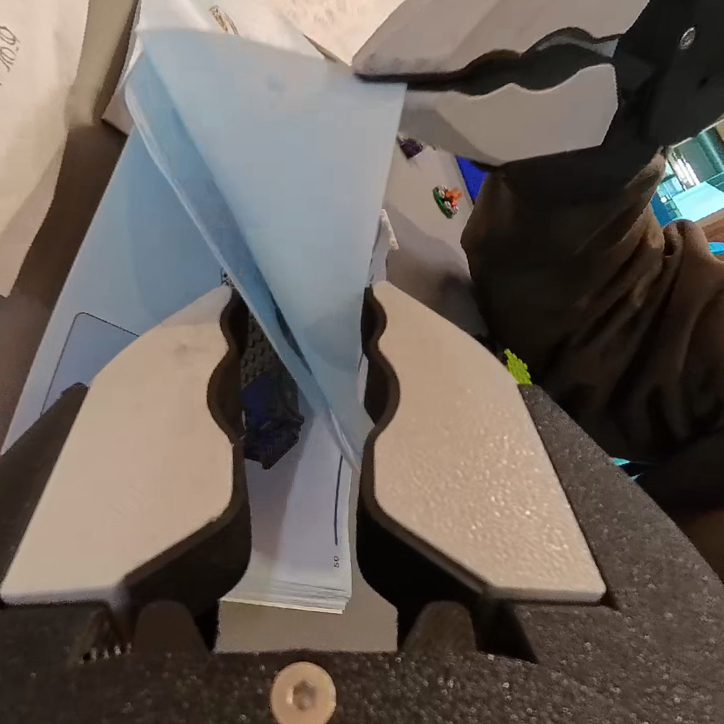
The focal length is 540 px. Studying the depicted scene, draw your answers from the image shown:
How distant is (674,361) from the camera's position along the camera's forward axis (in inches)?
15.09

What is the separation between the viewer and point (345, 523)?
21.4cm

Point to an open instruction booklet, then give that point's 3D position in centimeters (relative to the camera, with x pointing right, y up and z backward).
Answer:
(116, 280), at (-7.4, 2.5, -15.2)

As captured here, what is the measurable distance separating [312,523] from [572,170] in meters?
0.153

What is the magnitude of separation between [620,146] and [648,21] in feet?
0.122

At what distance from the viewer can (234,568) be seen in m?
0.076

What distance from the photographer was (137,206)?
0.158 m

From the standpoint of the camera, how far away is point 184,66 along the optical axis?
116mm

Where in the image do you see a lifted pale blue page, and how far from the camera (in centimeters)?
[276,176], 12.0 centimeters

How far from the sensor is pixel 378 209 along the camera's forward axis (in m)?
0.127

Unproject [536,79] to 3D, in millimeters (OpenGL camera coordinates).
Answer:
(49, 82, -156)

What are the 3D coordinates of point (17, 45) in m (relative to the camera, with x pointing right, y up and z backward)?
(-0.091, 0.083, -0.127)

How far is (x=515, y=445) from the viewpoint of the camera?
85 millimetres

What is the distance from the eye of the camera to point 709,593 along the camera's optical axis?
6.8cm
